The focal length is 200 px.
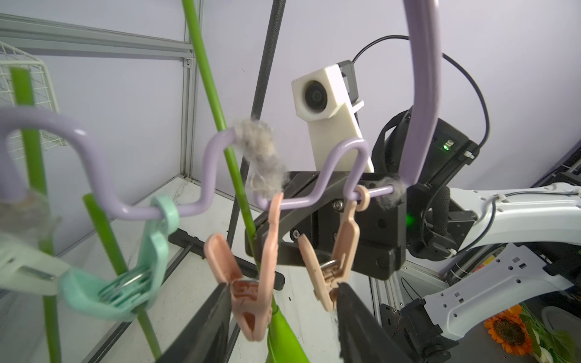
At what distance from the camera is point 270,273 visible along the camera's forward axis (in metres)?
0.088

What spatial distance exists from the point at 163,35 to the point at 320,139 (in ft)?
1.806

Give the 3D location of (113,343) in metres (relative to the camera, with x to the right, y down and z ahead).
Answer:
(-0.292, 0.262, 0.344)

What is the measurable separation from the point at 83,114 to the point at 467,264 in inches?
41.52

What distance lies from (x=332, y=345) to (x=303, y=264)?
1.457 ft

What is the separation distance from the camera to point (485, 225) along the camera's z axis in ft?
0.786

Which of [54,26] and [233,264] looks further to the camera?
[54,26]

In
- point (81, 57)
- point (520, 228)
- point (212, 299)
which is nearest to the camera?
point (212, 299)

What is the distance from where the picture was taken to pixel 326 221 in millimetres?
149

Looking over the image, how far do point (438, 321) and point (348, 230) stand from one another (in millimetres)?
428

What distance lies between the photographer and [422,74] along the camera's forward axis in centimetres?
6.7

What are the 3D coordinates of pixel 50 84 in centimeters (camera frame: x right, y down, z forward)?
(-22.5, -8.5, 19.4)

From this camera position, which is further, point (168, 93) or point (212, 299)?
point (168, 93)

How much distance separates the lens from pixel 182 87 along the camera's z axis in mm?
626

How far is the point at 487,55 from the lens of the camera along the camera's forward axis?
1.488 ft

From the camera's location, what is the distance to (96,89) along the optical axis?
40.2cm

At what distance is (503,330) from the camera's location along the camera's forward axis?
1.849ft

